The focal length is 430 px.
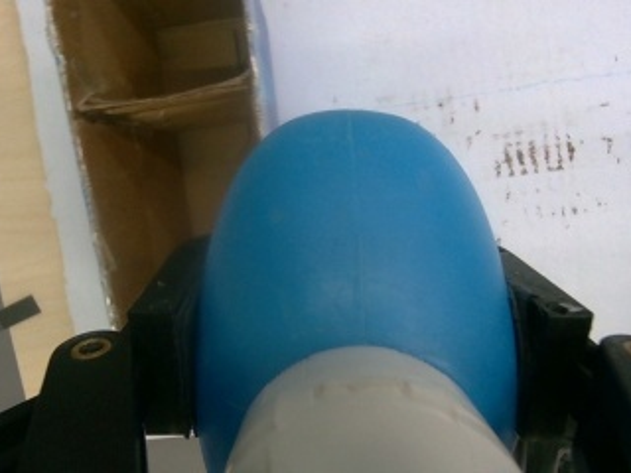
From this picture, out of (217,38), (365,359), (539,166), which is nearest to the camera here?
(365,359)

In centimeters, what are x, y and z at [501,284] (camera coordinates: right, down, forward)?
(3.5, 0.9, 8.3)

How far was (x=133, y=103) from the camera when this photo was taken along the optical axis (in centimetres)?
23.5

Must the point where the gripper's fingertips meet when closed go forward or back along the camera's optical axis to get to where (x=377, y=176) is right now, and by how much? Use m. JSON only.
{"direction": "back", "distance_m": 0.034}

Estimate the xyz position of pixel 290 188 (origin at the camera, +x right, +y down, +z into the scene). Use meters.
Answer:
(-0.005, -0.009, 0.079)

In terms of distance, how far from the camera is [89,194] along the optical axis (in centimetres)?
23.0

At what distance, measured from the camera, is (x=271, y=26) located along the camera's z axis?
37.5 centimetres

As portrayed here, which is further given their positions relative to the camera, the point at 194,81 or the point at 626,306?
the point at 626,306

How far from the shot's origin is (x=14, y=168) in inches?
15.83

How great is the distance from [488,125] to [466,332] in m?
0.36

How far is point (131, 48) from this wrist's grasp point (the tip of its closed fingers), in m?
0.28

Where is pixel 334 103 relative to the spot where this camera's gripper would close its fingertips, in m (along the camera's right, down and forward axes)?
(0.013, -0.127, 0.271)

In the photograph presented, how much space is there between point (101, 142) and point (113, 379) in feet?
0.74

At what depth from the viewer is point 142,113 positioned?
277 mm

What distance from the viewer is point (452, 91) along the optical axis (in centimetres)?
38.6

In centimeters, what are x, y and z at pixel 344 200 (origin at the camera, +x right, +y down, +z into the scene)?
(0.5, -0.6, 7.6)

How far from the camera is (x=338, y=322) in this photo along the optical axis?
0.07 m

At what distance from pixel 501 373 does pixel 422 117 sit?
13.56 inches

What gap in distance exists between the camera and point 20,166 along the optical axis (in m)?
0.40

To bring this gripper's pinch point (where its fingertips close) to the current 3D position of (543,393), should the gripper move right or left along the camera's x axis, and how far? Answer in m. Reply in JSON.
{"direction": "right", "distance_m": 0.037}

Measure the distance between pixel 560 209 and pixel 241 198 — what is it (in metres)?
0.40

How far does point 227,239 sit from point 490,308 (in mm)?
49

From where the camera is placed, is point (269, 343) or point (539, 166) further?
point (539, 166)

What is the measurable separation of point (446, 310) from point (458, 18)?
0.38 m

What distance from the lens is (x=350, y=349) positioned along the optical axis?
0.07 metres

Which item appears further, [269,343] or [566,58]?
[566,58]

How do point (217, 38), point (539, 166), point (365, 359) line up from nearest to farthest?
point (365, 359), point (217, 38), point (539, 166)
